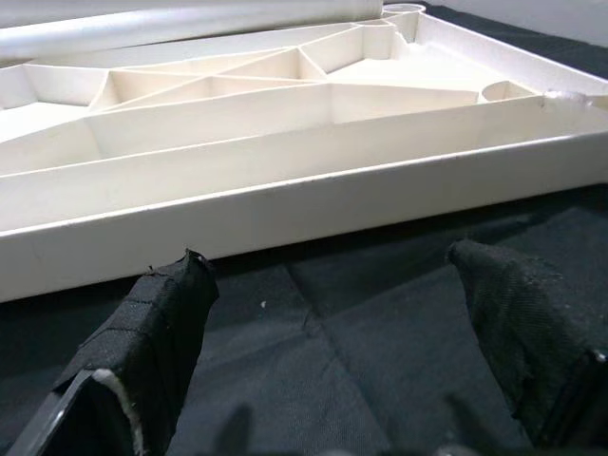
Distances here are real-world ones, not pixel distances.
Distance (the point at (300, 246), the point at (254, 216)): 3.6 centimeters.
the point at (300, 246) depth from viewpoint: 19.4 centimeters.
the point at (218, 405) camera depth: 13.6 centimeters.
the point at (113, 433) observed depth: 6.2 centimeters.
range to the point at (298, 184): 16.8 centimeters.
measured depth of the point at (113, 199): 17.6 centimeters.
